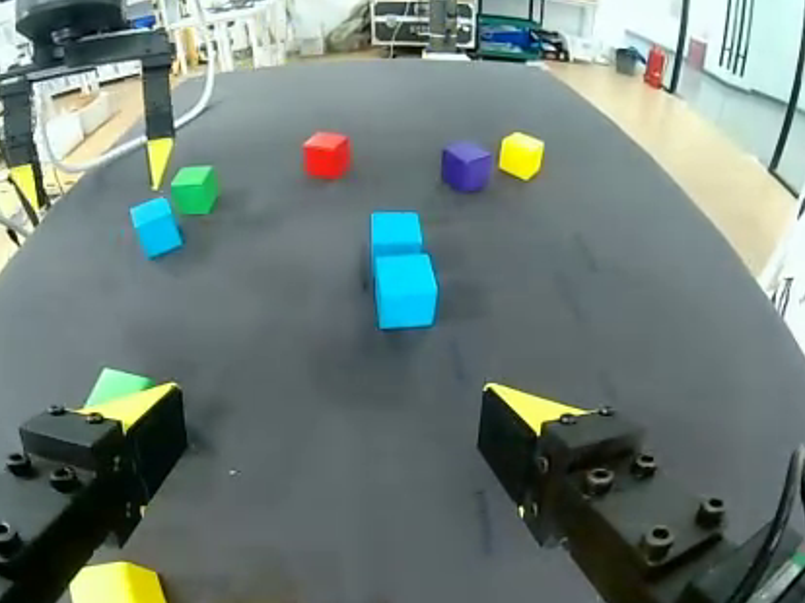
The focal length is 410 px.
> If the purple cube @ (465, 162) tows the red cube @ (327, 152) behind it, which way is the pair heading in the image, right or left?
Right
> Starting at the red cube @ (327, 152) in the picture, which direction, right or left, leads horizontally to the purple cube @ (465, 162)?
Right
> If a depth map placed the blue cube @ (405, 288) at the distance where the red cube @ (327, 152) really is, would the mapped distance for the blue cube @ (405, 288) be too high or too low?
Too high
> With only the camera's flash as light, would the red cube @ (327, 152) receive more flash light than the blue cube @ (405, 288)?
No
